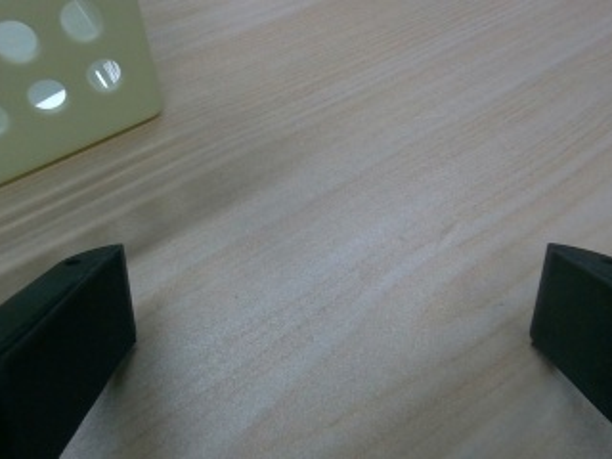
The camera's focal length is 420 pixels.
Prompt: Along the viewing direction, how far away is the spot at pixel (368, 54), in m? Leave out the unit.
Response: 0.152

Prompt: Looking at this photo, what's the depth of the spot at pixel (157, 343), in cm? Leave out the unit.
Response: 9.4

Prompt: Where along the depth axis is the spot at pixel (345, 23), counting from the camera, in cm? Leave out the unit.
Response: 16.2

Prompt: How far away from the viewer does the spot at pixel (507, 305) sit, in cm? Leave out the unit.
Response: 10.1

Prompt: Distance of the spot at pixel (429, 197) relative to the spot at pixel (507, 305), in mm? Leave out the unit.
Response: 35

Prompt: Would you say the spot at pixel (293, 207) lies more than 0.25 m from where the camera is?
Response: Nope

